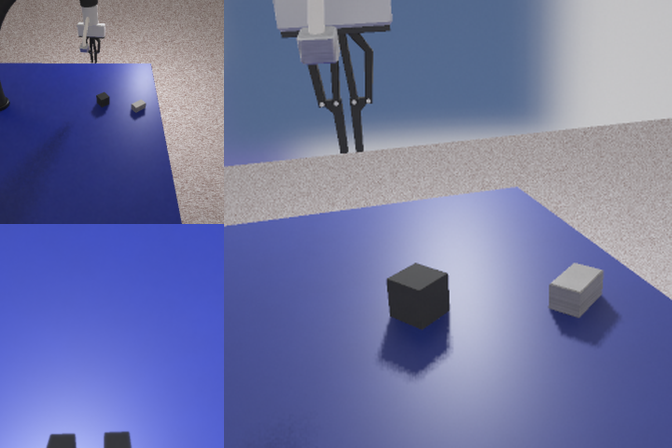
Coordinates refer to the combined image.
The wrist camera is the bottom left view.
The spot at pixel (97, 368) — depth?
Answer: ~292 mm
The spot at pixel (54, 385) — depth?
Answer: ~298 mm
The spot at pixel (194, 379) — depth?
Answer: ~294 mm
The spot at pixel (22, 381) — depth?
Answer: ~297 mm
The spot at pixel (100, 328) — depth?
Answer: ~279 mm
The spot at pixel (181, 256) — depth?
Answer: ~258 mm
